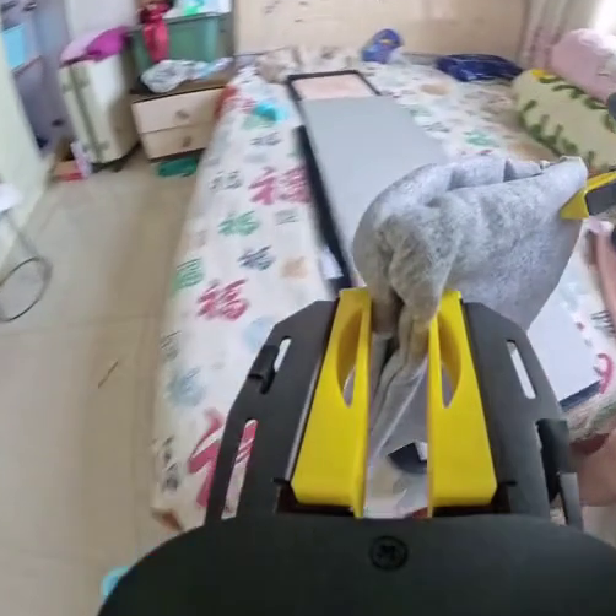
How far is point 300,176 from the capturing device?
1.312 m

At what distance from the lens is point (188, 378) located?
818 mm

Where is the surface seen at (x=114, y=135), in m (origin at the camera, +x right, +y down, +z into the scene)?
(-1.546, -1.238, 2.267)

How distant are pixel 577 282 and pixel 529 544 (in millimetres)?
1176

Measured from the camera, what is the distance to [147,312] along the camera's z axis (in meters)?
1.693

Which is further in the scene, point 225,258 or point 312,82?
point 312,82

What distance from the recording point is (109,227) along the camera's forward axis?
2.130 metres

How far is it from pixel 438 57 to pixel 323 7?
43.65 inches

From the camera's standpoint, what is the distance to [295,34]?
2.270m

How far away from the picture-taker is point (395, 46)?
7.289 ft

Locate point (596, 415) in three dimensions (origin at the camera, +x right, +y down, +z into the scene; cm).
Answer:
(76.7, 31.9, 69.3)

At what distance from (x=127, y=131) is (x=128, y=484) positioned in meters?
2.431

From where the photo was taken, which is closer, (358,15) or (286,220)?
(286,220)

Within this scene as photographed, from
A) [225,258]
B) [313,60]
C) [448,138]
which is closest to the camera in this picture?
[225,258]

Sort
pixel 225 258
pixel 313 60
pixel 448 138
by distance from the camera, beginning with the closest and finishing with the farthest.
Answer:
pixel 225 258, pixel 448 138, pixel 313 60

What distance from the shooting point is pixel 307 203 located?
3.913ft

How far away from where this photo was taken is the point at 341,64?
7.027 feet

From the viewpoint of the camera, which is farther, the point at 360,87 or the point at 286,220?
the point at 360,87

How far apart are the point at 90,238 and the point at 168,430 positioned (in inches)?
74.98

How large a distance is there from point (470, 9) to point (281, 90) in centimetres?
199.6

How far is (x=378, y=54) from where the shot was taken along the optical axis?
2.231m

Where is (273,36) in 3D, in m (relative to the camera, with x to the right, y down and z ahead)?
(-0.409, -2.135, 2.264)

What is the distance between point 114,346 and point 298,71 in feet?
6.655
